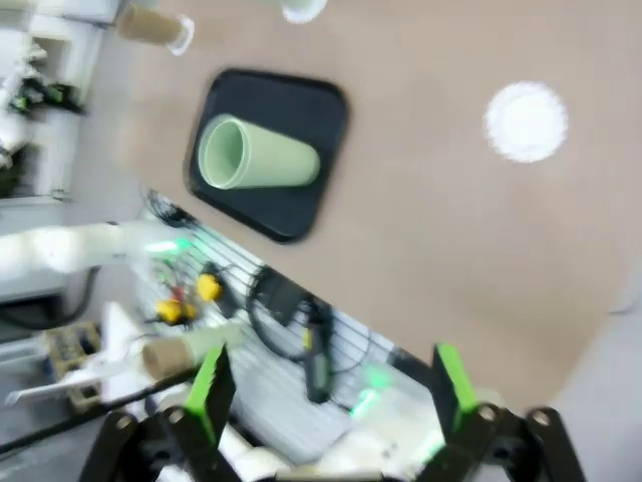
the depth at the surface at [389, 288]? 49.3 centimeters or so.
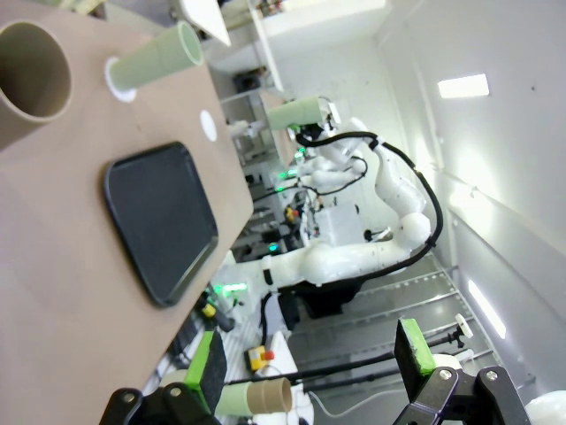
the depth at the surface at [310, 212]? 303.9 centimeters or so.
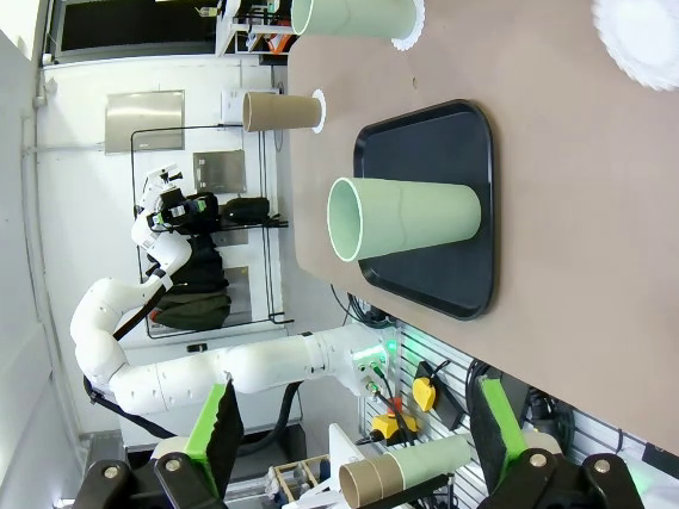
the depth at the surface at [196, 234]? 377.0 centimeters or so.
